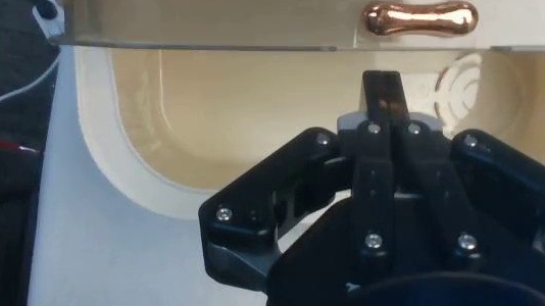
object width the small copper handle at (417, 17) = 0.5 inches
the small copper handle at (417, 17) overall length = 1.9 inches
